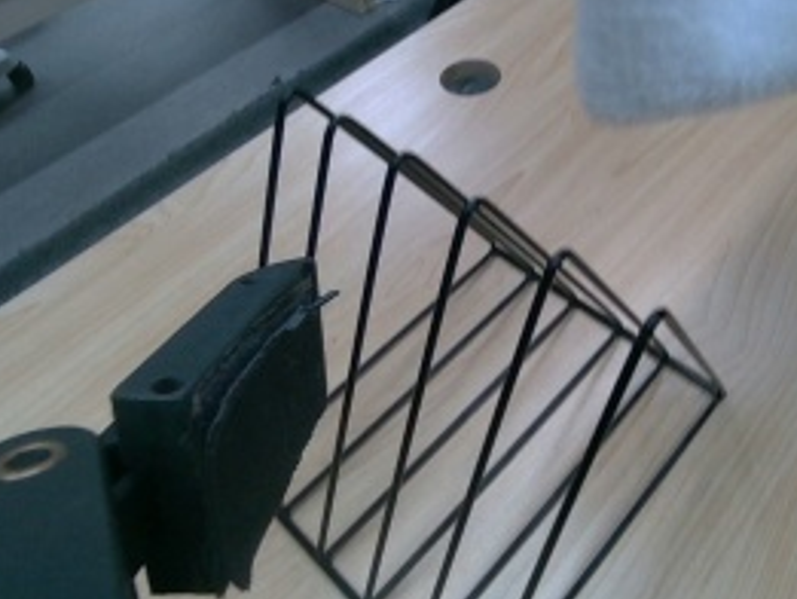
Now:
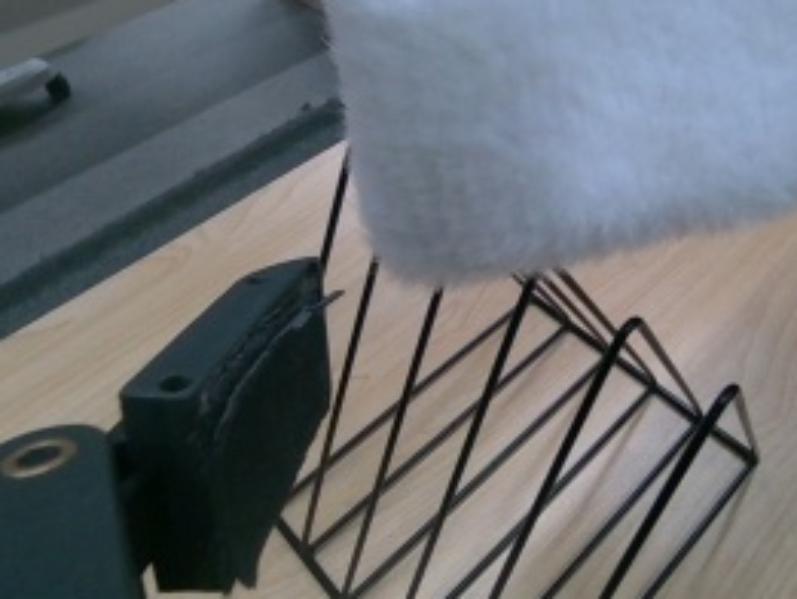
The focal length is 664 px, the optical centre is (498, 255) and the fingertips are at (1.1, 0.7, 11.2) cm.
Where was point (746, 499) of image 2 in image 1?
[713, 432]
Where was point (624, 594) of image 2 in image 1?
[598, 528]
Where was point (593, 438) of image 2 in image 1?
[563, 383]
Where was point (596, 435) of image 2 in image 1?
[566, 380]
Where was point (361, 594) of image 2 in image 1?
[339, 548]
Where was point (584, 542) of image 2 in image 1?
[557, 483]
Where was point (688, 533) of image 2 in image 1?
[658, 467]
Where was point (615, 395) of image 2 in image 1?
[582, 341]
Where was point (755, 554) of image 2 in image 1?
[724, 483]
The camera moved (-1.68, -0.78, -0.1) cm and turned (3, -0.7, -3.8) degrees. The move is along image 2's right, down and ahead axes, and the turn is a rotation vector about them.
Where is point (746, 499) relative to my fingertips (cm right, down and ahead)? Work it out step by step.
In image 1: (713, 432)
Lens distortion: small
Without the rotation = (713, 432) rotated by (-3, 0.7, 3.8) degrees = (712, 485)
Parallax in x = 712 - 746 = -34 px
Pixels from centre = 712 - 498 = 214 px
Depth = (focal length * move right - pixels from centre * move ahead) / parallax = (664 * (-1.68) - 214 * (-0.1)) / (-34) = (-1115.52 - (-21.4)) / (-34) = -1094.12 / (-34) = 32.2 cm
Right of the camera = (x - centre x) * depth / focal length = (746 - 498) * 32.2 / 664 = 12.0 cm
Down from the camera = (y - centre y) * depth / focal length = (499 - 255) * 32.2 / 664 = 11.8 cm
Offset = (right, down, depth) - fingertips = (12.0, 11.8, 32.2) - (1.1, 0.7, 11.2) = (10.9, 11.1, 21.0) cm
Is that point where the fingertips would close? no
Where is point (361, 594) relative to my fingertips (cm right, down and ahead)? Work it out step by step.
In image 1: (339, 548)
Lens distortion: small
Without the rotation = (339, 548) rotated by (-3, 0.7, 3.8) degrees = (323, 578)
Parallax in x = 323 - 361 = -38 px
Pixels from centre = 323 - 498 = -175 px
Depth = (focal length * move right - pixels from centre * move ahead) / parallax = (664 * (-1.68) - (-175) * (-0.1)) / (-38) = (-1115.52 - 17.5) / (-38) = -1133.02 / (-38) = 29.8 cm
Right of the camera ≈ -6.2 cm
Down from the camera ≈ 15.4 cm
Offset = (right, down, depth) - fingertips = (-6.2, 15.4, 29.8) - (1.1, 0.7, 11.2) = (-7.3, 14.7, 18.6) cm
Is that point where the fingertips would close? no
